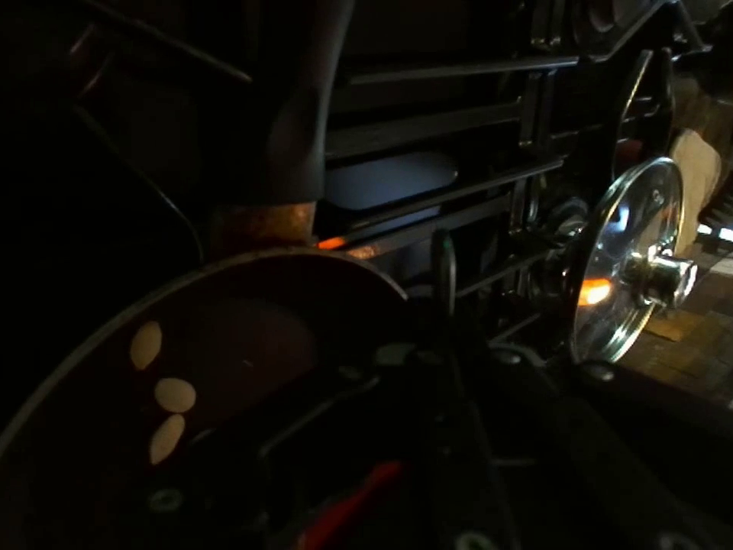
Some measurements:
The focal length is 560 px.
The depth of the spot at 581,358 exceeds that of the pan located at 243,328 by 25.9 centimetres.
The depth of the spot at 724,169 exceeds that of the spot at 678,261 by 37.3 centimetres.
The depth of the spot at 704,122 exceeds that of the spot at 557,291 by 26.8 centimetres.
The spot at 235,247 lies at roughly 18.2 centimetres from the camera.
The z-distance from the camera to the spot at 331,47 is 17.5 centimetres.
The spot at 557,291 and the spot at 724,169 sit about 55.2 centimetres from each other.
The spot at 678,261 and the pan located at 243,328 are 38.5 centimetres apart.
